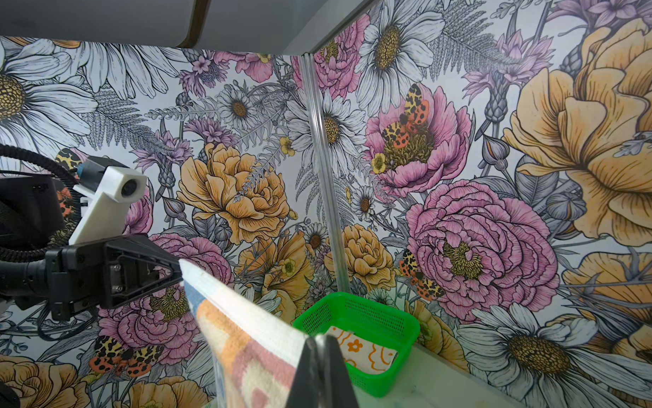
Operator: Is it more than 10 inches from the camera to the point at (520, 277)?
Robot: Yes.
Operator: distance camera the point at (55, 196)
Give it in inches.
Robot: 10.6 inches.
Operator: Figure out whether the point at (371, 83) or the point at (499, 151) is nearer the camera.
Robot: The point at (499, 151).
Operator: Tell me the distance from the camera to the point at (604, 183). Give it in inches.
Robot: 15.5 inches.
Operator: How far does the camera sit from the point at (174, 279) (inches)?
Robot: 9.8 inches.
Operator: How much distance separates the camera from the point at (173, 211) (inches)?
Robot: 25.9 inches.
Operator: What's the distance between the point at (174, 279) and the point at (173, 211) (inches)?
Robot: 19.3 inches.
Operator: What's the distance between the point at (371, 83) and the point at (55, 196) (inches)?
Robot: 27.6 inches.
